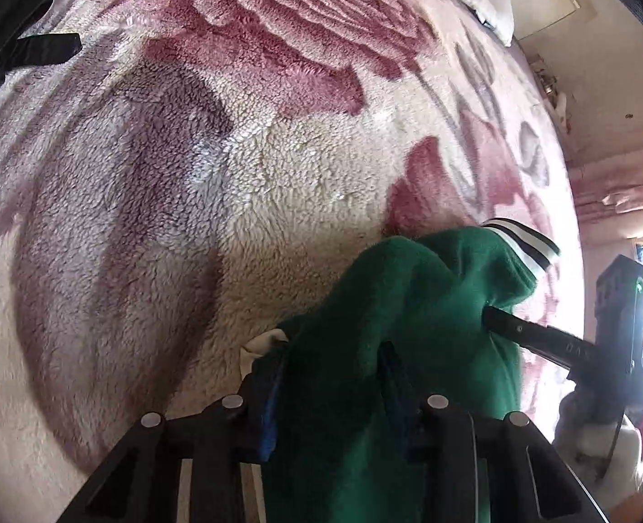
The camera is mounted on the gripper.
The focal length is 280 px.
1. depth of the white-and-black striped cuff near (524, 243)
181 mm
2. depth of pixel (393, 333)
123 mm
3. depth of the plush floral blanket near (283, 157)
138 mm
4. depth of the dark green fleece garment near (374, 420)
102 mm
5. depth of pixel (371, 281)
124 mm
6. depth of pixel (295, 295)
136 mm
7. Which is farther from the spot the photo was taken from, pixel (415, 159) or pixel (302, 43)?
Pixel (415, 159)
